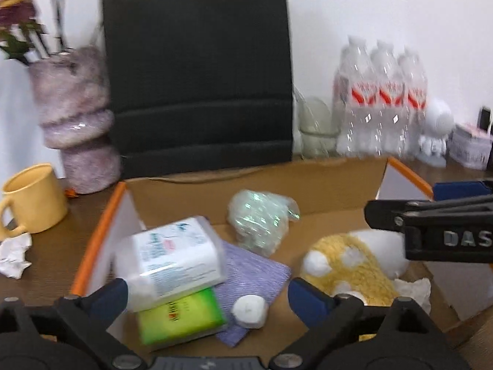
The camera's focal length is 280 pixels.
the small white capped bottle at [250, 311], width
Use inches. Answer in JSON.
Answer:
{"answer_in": 1.2}
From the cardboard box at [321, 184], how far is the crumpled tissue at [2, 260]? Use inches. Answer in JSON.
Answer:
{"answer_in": 16.6}
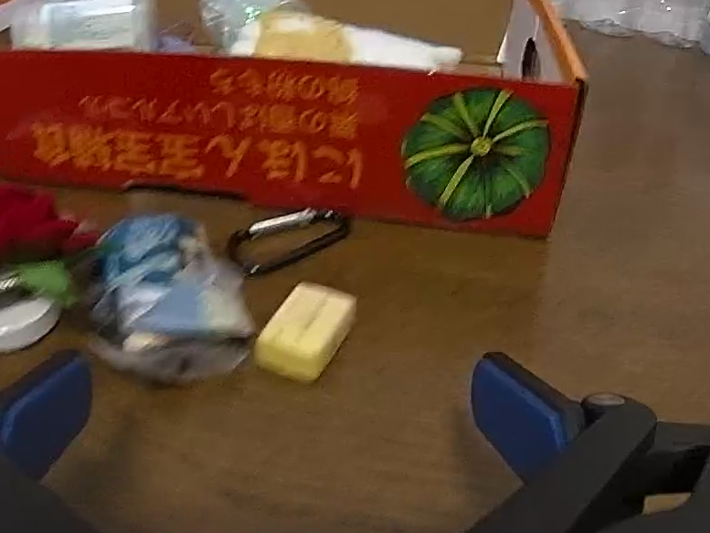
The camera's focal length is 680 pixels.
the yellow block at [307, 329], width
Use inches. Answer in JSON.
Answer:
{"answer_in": 1.0}
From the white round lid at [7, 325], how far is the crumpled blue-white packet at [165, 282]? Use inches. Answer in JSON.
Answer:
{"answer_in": 2.3}
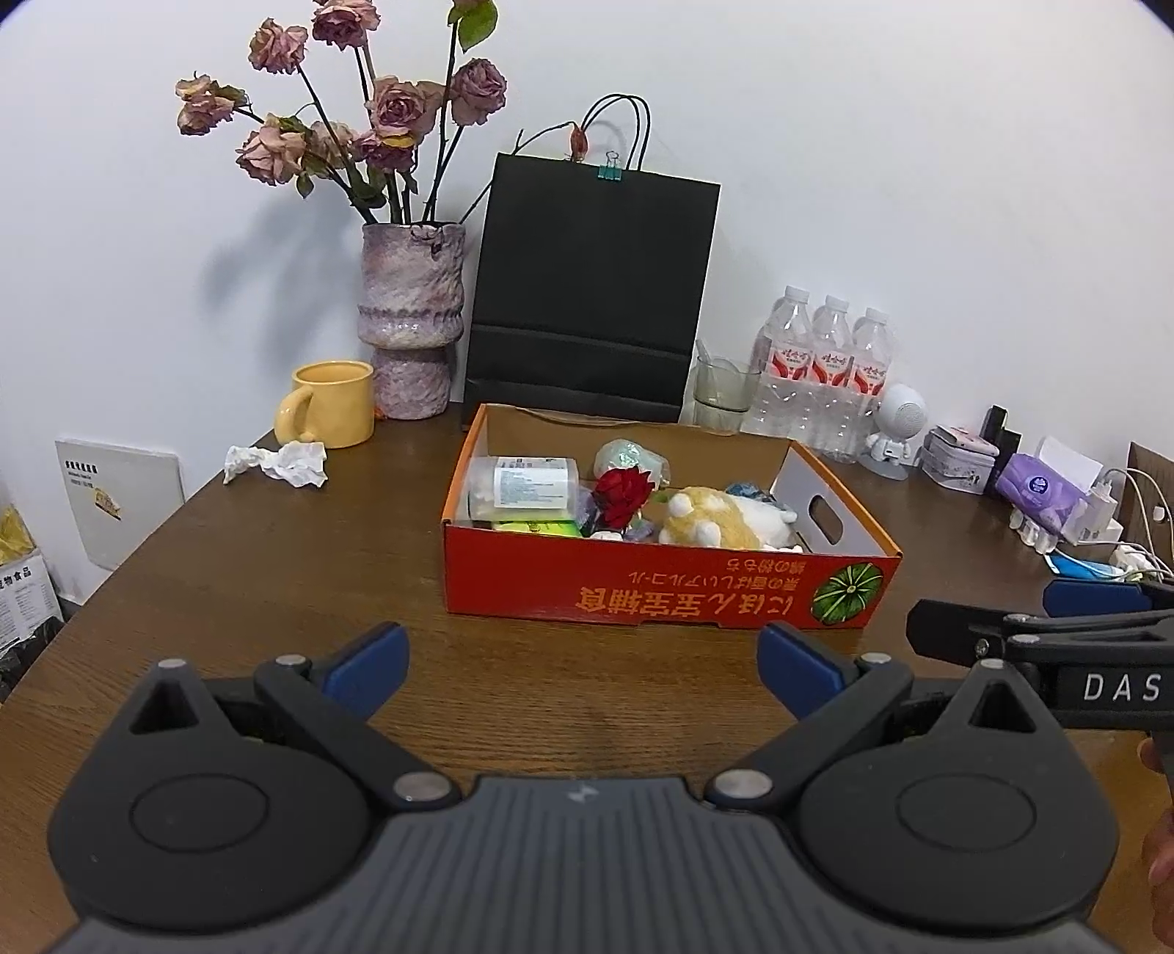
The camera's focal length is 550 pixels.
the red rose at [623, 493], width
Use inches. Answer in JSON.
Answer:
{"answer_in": 1.8}
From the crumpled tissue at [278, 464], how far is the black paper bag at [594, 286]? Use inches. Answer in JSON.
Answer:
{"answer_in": 15.1}
